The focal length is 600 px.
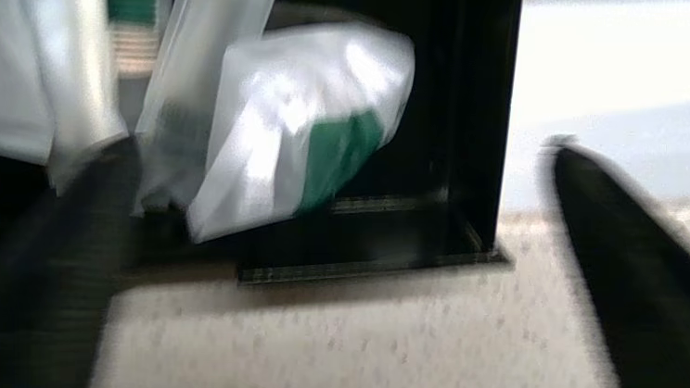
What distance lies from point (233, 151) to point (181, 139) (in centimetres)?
2.9

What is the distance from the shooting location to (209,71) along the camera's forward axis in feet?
0.562

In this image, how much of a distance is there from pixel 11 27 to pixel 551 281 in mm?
221

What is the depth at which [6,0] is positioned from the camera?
153 millimetres

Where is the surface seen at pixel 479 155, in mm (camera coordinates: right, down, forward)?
(43, -13, 197)

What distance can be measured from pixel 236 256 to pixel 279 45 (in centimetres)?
7.1

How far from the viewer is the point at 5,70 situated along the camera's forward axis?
0.485ft

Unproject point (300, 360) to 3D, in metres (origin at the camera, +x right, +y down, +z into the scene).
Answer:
(-0.020, 0.071, 0.256)

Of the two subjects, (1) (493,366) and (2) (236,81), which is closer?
(2) (236,81)

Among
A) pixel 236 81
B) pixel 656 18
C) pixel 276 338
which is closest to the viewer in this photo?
pixel 236 81

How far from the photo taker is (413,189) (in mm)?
220

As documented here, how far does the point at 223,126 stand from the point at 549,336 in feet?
0.597

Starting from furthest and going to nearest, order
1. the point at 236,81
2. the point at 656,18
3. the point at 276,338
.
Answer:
the point at 656,18 > the point at 276,338 > the point at 236,81

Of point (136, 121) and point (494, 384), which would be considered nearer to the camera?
point (136, 121)

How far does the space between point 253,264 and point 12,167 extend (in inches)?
3.57

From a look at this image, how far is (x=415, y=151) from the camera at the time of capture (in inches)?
8.45

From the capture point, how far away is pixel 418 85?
0.204 metres

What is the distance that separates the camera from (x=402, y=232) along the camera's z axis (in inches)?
8.37

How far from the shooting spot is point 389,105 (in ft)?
0.578

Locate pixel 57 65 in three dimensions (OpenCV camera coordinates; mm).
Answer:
(-82, -37, 165)

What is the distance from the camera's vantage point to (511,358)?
10.68 inches

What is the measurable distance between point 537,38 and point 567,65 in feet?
0.079

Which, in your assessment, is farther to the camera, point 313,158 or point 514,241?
point 514,241
